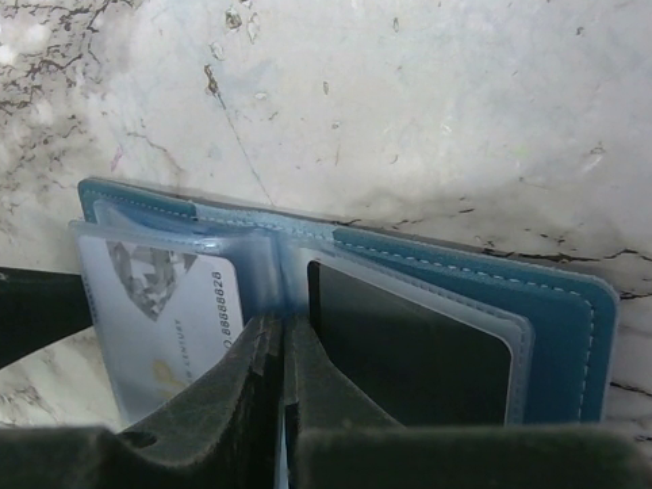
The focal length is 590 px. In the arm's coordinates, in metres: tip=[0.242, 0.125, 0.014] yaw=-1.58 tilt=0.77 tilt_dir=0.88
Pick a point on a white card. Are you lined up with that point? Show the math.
White card: pixel (164, 291)
Going straight down, the gripper lands at: (296, 317)
Offset right in the picture ≈ -0.031 m
Offset up in the picture ≈ 0.006 m
Picture right, in the arm's axes = (cos(yaw), sin(yaw)) = (cos(-1.58), sin(-1.58)) = (-0.009, -1.000)
Picture up, in the arm's axes = (-sin(yaw), cos(yaw)) = (1.000, -0.009)
Move = offset right × picture right + offset up × picture up = -0.031 × (-0.009, -1.000) + 0.006 × (1.000, -0.009) = (0.006, 0.031) m
Target = tip + move = (0.242, 0.125) + (0.006, 0.031) = (0.248, 0.156) m
Distance to move = √(0.006² + 0.031²) = 0.032 m
Lined up (within 0.02 m)? 0.032 ≥ 0.02, so no
